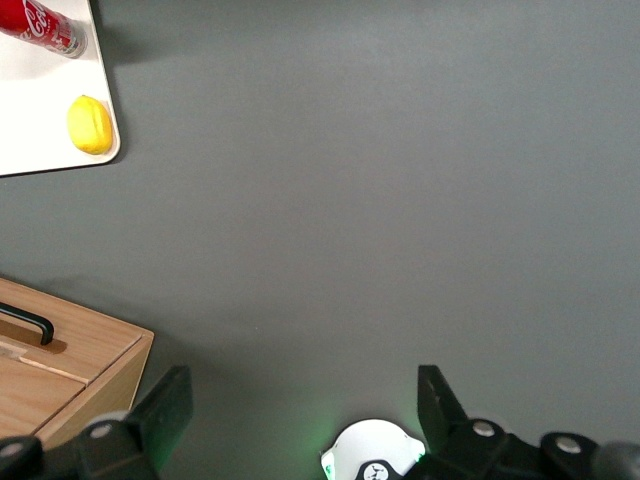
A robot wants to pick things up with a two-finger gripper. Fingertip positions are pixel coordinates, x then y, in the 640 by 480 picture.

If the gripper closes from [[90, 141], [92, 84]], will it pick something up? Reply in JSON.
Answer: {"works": false, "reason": "finger_hits_object"}

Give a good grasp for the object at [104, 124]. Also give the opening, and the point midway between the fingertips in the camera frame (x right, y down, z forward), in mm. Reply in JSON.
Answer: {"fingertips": [[64, 119], [118, 107]], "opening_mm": 84, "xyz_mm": [-356, -195, 584]}

